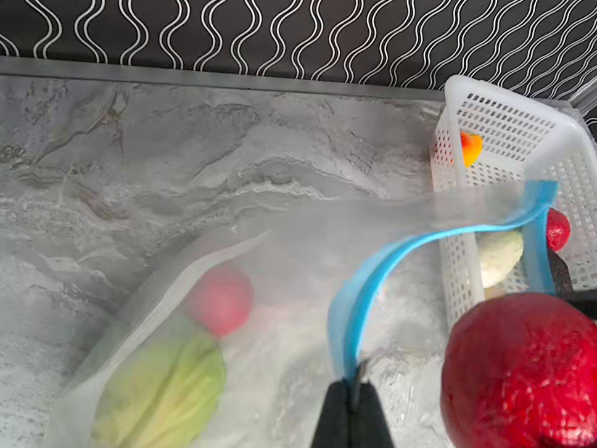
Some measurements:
Question: Estimate, in the real 3D scene, the distance from the spot at (511, 10) to the spot at (417, 53). I need it in m. Tell me briefly.
Answer: roughly 0.151 m

Question: how far between the spot at (292, 210) and the big red fruit located at (525, 388)
I need it in m. Tell me briefly.
Answer: Around 0.385 m, point to point.

Question: Compare the depth of the spot at (427, 373) and the spot at (475, 355); which is closer to the camera? Tell me briefly.
Answer: That would be the spot at (475, 355).

